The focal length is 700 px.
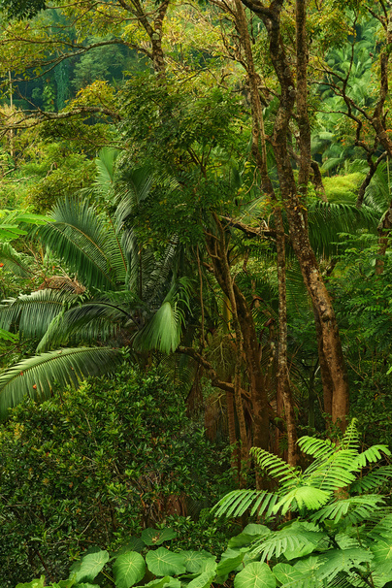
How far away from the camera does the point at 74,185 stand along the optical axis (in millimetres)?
11211

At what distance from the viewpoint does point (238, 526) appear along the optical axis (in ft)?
21.5

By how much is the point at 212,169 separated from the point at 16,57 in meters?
4.48

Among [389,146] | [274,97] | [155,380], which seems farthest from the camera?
[274,97]

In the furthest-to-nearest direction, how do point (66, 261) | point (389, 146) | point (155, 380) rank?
point (389, 146), point (66, 261), point (155, 380)

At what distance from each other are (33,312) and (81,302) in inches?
24.1

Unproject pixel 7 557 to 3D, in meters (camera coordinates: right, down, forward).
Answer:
(-1.55, 2.16, 5.64)

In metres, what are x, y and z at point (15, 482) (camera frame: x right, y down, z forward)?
(-1.55, 1.62, 5.93)

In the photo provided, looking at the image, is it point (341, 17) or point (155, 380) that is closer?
point (155, 380)

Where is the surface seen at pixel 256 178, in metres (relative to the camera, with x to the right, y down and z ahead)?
(0.82, -1.55, 9.47)

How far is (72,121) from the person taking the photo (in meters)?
11.5

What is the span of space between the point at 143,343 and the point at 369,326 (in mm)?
2621

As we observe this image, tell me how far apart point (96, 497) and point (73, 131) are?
7149 mm

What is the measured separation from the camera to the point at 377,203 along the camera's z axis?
45.0 ft

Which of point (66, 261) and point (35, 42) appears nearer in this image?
point (66, 261)

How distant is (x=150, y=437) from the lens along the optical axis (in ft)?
21.0

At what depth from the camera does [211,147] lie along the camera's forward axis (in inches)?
302

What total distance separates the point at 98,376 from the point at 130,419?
0.90 m

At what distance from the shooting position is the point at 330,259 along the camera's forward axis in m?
9.47

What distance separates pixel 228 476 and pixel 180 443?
736mm

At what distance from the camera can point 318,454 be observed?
2.72 meters

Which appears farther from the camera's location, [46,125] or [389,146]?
[46,125]

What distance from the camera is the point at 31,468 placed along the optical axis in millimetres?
6013
